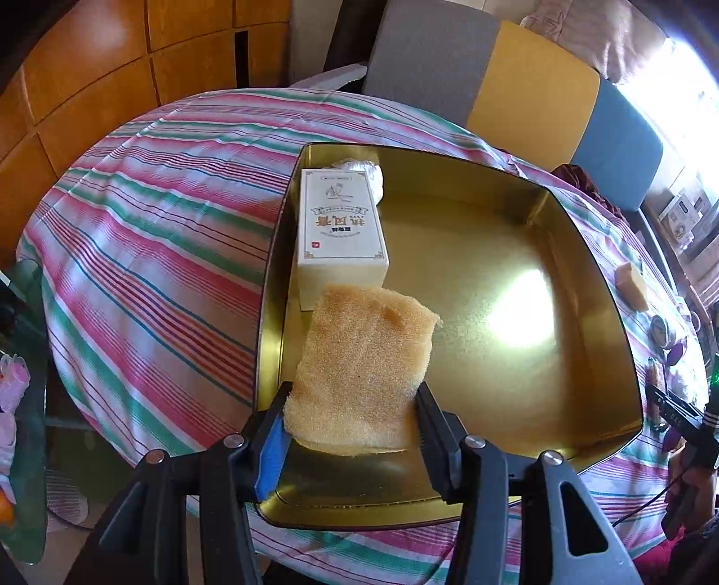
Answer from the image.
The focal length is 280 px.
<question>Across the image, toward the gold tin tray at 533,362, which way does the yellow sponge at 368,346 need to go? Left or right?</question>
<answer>right</answer>
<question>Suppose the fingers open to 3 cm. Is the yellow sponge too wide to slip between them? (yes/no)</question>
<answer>Yes</answer>
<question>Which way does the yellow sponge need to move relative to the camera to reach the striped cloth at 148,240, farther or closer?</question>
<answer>farther</answer>
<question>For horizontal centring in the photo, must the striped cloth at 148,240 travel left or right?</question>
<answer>right</answer>
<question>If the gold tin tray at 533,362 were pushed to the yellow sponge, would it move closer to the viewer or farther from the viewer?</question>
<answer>closer</answer>
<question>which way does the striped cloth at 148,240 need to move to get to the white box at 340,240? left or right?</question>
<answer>right</answer>
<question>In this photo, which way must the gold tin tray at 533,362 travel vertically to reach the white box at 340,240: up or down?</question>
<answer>up</answer>
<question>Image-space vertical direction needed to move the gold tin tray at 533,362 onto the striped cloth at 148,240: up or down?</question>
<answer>up</answer>
